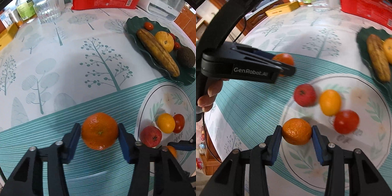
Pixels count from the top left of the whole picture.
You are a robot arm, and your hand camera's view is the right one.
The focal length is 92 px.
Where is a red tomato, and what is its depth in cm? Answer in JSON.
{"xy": [346, 122], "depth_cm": 9.6}
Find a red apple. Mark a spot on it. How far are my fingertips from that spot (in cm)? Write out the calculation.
Where the fingertips would meet: pixel (297, 129), depth ≈ 12.9 cm
Red apple: pixel (305, 95), depth ≈ 12.2 cm
Forward = object depth − fingertip depth = 12.2 − 12.9 = -0.7 cm
Right of the fingertips ≈ 1.0 cm
Down from the fingertips ≈ -4.8 cm
Straight-line distance = √(forward² + right² + down²) = √((-0.7)² + 1.0² + (-4.8)²) = 5.0 cm
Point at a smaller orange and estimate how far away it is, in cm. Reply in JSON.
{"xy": [297, 131], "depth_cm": 10.6}
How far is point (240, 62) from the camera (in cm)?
6.0
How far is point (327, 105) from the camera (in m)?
0.110
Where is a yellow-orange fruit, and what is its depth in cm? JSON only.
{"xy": [329, 102], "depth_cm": 10.9}
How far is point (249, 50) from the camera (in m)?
0.124
